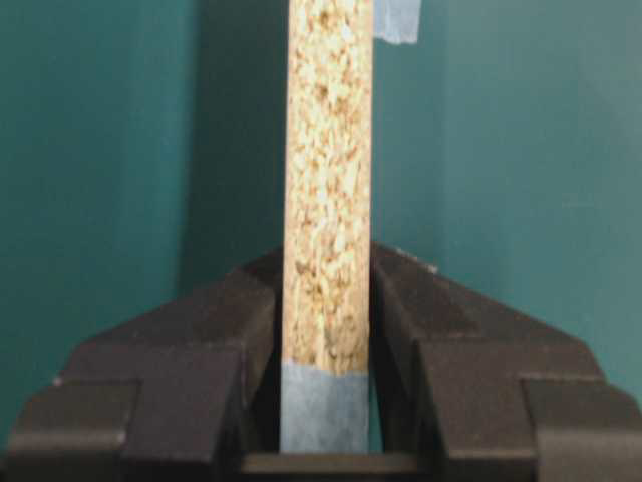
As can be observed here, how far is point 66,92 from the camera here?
0.628 feet

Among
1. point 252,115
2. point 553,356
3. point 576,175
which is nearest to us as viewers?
point 553,356

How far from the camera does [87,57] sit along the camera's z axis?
19.0cm

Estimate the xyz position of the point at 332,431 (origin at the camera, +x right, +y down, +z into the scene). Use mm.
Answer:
(4, 35, 115)

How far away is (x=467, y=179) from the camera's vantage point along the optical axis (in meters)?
0.160

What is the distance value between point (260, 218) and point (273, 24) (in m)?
0.054

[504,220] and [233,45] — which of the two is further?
[233,45]

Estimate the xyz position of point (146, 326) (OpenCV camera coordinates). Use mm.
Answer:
(-22, 12, 88)

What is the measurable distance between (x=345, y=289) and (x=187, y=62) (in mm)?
97

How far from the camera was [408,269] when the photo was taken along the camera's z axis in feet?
0.381

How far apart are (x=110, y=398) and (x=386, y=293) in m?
0.051

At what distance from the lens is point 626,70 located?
152 mm

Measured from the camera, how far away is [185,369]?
0.248 ft

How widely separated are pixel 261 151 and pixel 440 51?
0.054 meters

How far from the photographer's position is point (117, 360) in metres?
0.077

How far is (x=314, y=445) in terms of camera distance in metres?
0.116

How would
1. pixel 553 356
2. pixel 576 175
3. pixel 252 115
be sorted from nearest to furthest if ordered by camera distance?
pixel 553 356 → pixel 576 175 → pixel 252 115

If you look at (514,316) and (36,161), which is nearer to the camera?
(514,316)

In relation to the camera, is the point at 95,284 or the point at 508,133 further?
the point at 95,284

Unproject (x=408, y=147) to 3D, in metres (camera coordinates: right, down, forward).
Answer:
(0.025, -0.023, 0.164)

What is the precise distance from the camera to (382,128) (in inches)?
6.54

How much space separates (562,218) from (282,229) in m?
0.071

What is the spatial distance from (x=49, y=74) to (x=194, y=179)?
5.9 centimetres
